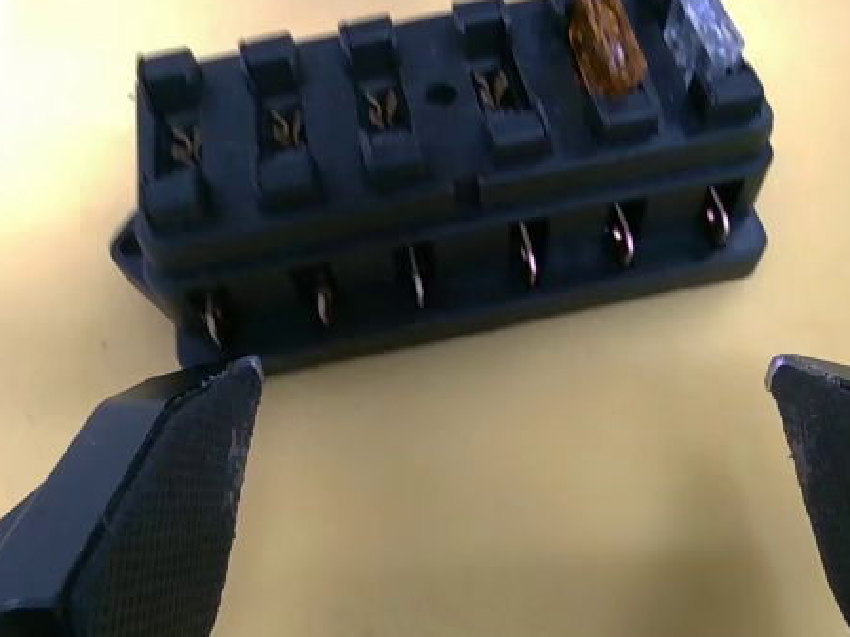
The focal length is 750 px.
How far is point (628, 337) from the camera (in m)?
0.13
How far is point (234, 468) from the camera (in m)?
0.09
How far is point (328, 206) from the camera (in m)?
0.11
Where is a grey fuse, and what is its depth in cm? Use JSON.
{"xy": [704, 42], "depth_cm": 11.6}
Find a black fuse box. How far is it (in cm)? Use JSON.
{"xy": [379, 185], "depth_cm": 11.2}
